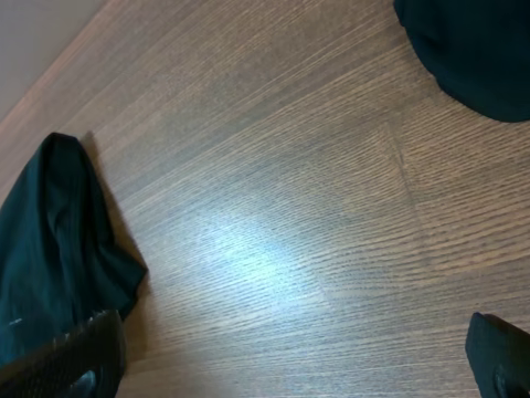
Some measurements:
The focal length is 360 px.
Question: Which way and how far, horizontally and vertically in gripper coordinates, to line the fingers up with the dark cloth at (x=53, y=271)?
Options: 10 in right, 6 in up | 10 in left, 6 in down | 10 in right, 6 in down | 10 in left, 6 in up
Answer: 10 in left, 6 in down

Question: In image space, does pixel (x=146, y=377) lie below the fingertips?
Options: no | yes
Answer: yes

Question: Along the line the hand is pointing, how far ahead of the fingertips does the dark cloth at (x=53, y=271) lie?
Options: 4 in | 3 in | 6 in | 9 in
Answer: 9 in

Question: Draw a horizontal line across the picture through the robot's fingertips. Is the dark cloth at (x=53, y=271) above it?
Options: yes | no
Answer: yes

